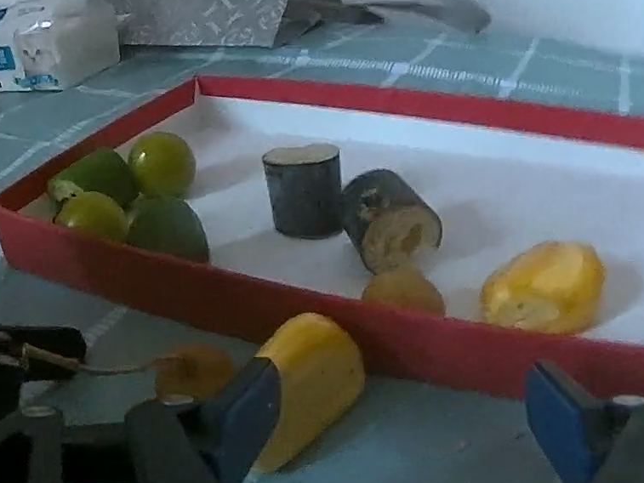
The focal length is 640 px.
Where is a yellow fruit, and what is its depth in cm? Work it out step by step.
Pixel: (549, 288)
Endpoints: (481, 287), (602, 287)
Size in the image = 602 - 481 = 121 px
Real size ≈ 4.4 cm
Distance from the camera = focal length · real size / size in the image = 640 · 4.4 / 121 = 23.3 cm
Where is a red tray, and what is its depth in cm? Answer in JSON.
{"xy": [464, 354], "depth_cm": 19.1}
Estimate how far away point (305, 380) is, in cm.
18.1
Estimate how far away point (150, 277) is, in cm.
22.4
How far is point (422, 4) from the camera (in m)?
0.637
